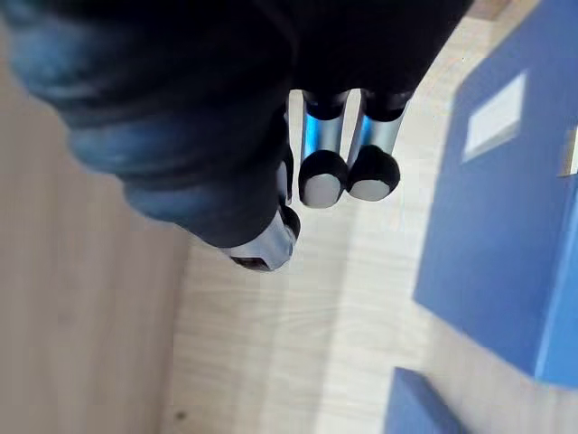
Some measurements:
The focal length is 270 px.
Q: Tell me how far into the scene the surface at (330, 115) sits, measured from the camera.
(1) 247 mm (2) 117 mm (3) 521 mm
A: 2
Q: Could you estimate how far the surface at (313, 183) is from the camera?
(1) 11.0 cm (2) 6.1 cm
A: 1
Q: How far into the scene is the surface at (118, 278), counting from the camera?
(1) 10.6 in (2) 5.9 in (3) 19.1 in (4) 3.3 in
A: 1
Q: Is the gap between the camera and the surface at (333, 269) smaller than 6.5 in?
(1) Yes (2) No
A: 2
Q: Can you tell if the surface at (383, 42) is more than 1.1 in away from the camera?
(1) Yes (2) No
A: 1
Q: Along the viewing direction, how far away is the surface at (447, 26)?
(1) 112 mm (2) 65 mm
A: 2
